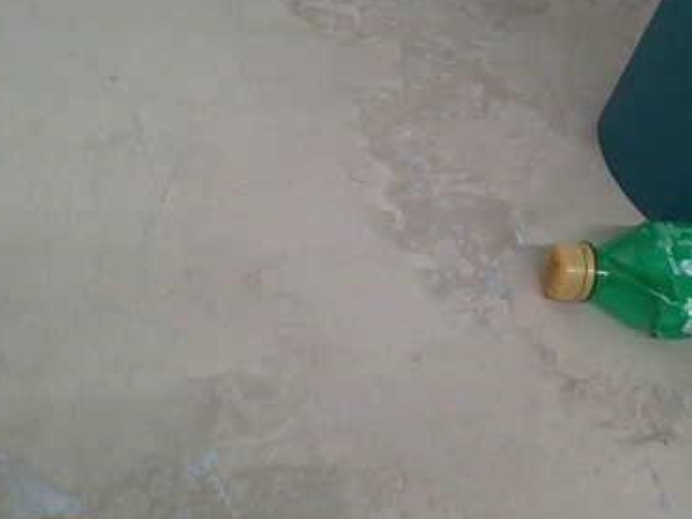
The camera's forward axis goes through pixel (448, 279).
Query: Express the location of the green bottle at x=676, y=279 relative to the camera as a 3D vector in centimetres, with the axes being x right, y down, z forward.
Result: 11.9, 0.0, 37.7
